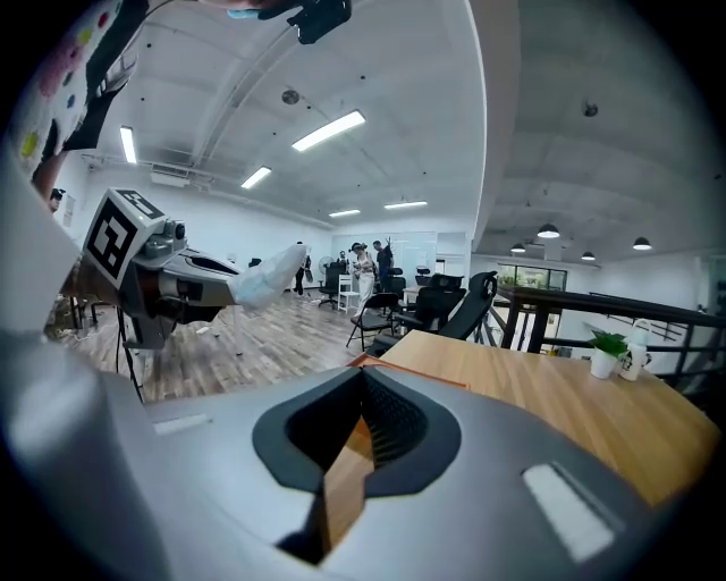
[request] Could you check if the spot at pixel (365, 129) is closer to the camera than 4 meters? Answer yes or no.
[reply] Yes
[request] Ranking the spot at pixel (211, 246) and the spot at pixel (301, 320) by distance from the camera, which comes out farther?
[reply] spot at pixel (211, 246)
[request] Checking: how far is the spot at pixel (436, 133) from my camera right now? Report lengths in meters.
[reply] 2.4
[request] Report the depth value at the spot at pixel (238, 336). Report lengths in meters.
[reply] 1.7
[request] I'd like the distance from the camera to the spot at pixel (445, 280). Report lengths in meters.
[reply] 1.5
